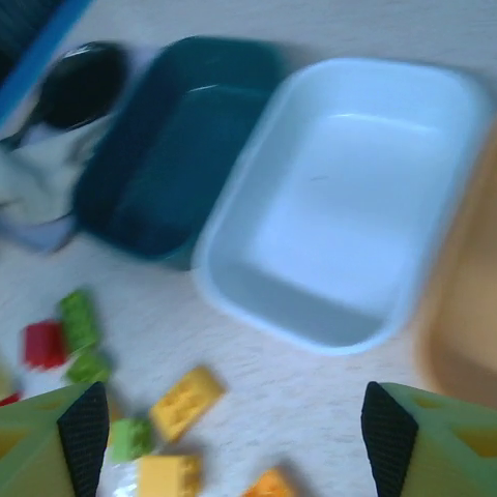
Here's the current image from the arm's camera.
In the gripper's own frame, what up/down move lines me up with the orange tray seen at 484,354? 12.3 cm down.
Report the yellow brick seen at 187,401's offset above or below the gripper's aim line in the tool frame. 18.7 cm down.
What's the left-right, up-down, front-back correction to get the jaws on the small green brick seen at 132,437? 8.1 cm to the left, 20.8 cm down, 15.9 cm forward.
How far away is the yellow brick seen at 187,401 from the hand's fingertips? ~26.1 cm.
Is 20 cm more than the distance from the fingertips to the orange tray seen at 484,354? No.
